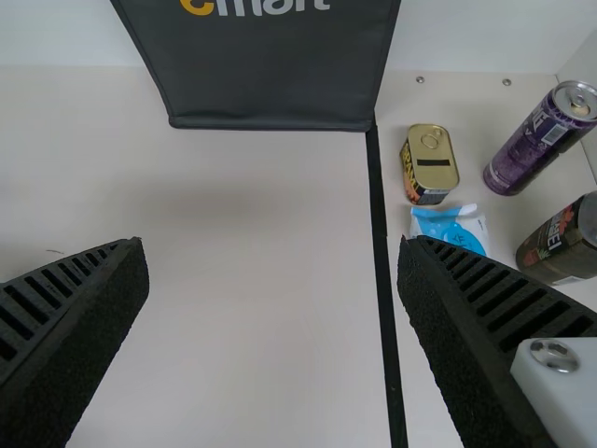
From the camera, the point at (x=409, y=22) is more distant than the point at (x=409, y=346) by 11 cm.
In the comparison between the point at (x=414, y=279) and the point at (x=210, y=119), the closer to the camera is the point at (x=414, y=279).
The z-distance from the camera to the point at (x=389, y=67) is 60 cm.
